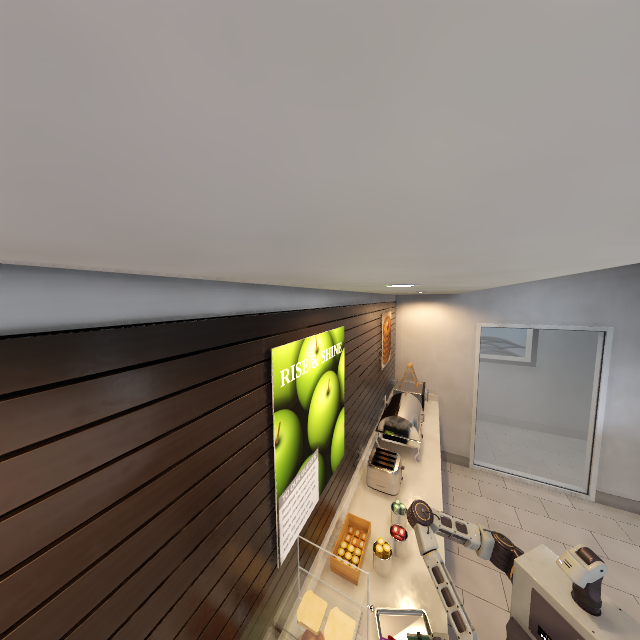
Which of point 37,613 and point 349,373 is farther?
point 349,373

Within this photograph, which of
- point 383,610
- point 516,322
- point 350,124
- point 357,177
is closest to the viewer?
point 350,124

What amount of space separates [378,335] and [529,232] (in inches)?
90.20

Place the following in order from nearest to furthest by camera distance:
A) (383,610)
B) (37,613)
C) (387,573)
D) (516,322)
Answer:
(37,613) → (383,610) → (387,573) → (516,322)

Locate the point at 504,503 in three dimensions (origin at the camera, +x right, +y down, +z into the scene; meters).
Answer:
(2.204, 2.192, 2.694)

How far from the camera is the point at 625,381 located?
250.6cm

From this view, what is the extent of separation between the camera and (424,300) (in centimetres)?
334.3

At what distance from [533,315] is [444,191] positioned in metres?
3.737

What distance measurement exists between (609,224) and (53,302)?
26.36 inches

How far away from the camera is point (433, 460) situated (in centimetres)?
214.8

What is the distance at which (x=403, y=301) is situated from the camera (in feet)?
11.405

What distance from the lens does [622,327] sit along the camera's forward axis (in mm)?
2481

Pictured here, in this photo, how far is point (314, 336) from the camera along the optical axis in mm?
1064

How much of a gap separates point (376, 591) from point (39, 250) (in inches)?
74.05

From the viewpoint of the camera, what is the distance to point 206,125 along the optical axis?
0.070 metres

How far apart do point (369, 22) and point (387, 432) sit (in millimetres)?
2577

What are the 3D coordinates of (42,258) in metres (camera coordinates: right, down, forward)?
(-0.345, -0.077, 0.281)

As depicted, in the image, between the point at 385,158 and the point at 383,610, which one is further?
the point at 383,610

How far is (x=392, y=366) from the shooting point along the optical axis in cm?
336.0

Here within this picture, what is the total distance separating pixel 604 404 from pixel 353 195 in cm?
420.4

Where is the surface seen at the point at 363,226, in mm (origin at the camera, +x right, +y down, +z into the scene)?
(33, -70, 169)

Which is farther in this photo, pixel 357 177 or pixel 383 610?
pixel 383 610

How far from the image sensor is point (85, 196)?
0.116 meters
